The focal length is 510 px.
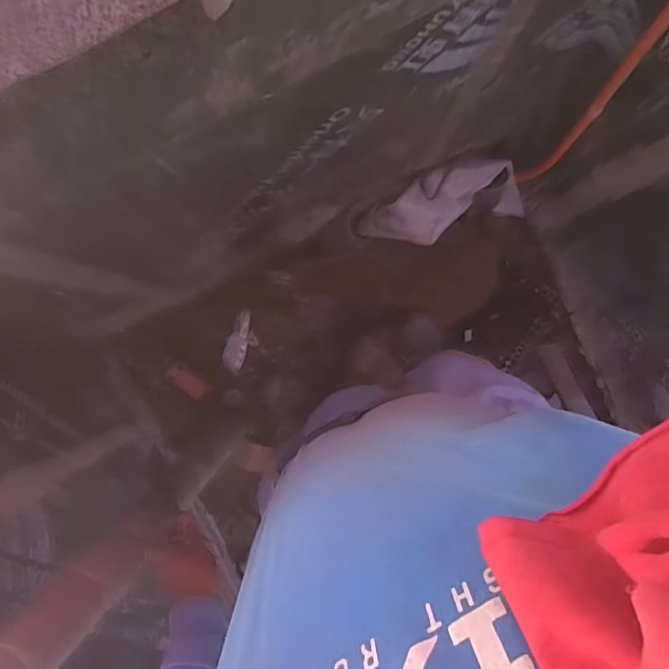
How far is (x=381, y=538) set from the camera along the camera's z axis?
0.251 m

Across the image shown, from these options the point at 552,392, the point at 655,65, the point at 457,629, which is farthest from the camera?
the point at 552,392

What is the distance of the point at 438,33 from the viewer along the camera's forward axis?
1.904 ft

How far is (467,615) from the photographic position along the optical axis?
19.2cm

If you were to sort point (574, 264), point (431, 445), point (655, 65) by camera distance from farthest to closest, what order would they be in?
point (574, 264) → point (655, 65) → point (431, 445)

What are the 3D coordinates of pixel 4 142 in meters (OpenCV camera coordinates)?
(-0.200, -0.115, 0.316)

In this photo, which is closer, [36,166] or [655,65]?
[36,166]

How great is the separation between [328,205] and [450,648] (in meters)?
1.048

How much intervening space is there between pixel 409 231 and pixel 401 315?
1.053ft

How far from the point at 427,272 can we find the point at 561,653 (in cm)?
136.6

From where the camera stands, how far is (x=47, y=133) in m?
0.325

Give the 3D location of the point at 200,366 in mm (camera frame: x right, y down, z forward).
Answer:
(-367, 92, 1389)

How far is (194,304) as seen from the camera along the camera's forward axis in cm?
135.0

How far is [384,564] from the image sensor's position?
0.775ft

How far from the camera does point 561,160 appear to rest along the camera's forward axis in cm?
111.0

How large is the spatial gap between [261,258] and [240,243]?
27.4cm

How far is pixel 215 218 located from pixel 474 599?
28.75 inches

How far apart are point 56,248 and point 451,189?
0.946m

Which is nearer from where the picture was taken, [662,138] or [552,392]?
[662,138]

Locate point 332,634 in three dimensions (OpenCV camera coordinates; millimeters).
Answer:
(-1, 137, 222)

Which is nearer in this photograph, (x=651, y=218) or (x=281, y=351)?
(x=651, y=218)

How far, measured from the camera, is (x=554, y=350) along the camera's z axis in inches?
56.15

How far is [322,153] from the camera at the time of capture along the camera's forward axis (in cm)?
77.9
